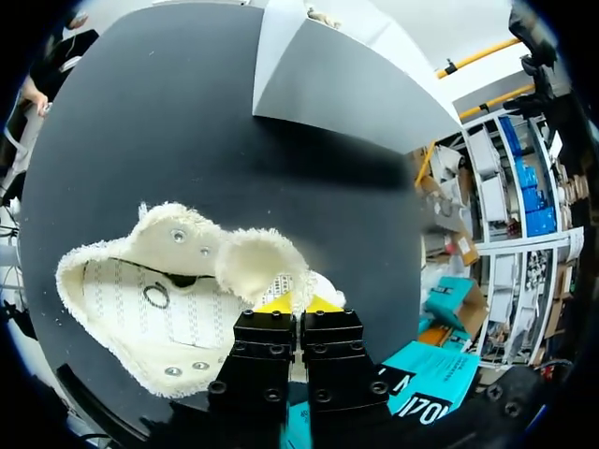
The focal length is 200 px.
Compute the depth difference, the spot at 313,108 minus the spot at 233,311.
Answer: About 2.5 in further away.
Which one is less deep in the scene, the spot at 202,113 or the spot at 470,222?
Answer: The spot at 202,113.
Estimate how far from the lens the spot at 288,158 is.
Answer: It's 8.8 in away.
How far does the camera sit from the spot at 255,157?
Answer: Estimated at 8.1 in.
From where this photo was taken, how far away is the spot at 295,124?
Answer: 9.2 in, roughly.
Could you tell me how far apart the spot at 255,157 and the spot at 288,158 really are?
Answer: Approximately 1.6 in.
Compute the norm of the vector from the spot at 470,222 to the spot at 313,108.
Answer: Straight line: 84.3 in.
